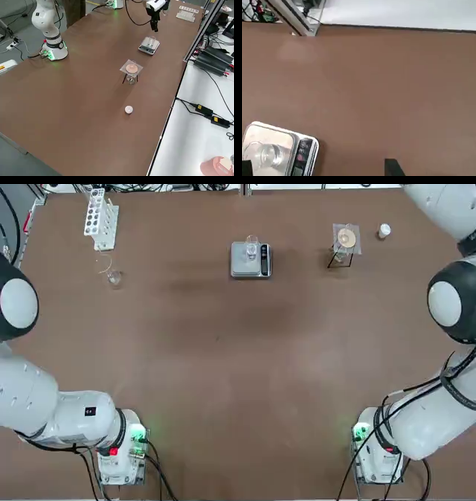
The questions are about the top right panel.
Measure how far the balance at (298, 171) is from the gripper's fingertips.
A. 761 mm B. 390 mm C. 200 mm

B. 390 mm

